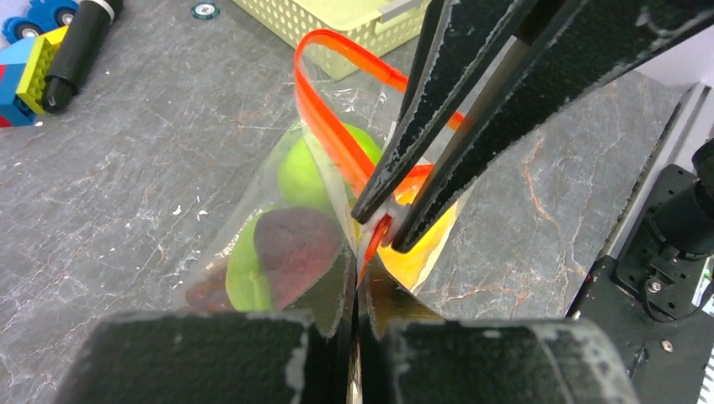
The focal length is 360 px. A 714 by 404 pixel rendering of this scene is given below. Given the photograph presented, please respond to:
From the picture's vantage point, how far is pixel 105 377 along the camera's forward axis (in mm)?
32

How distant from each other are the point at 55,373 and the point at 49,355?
0.02 m

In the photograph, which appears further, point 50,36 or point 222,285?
point 50,36

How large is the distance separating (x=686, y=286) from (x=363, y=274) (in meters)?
0.41

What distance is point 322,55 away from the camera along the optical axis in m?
0.46

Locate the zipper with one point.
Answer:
[337, 135]

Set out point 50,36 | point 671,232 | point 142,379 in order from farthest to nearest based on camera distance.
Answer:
point 50,36, point 671,232, point 142,379

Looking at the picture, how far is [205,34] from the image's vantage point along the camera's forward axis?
0.50m

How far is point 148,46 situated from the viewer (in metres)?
0.48

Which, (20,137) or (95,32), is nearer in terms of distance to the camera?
(20,137)

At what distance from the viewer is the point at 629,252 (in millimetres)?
375

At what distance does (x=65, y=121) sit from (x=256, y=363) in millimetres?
508

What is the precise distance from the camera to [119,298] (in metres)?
0.32

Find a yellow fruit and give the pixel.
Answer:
(420, 257)

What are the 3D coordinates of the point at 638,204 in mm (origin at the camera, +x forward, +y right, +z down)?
(416, 318, 1)

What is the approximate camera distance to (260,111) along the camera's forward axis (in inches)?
17.30

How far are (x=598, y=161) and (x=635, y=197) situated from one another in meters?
0.06

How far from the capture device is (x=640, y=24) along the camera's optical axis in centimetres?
5.9

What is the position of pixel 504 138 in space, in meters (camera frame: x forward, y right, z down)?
(0.077, 0.030, -0.014)
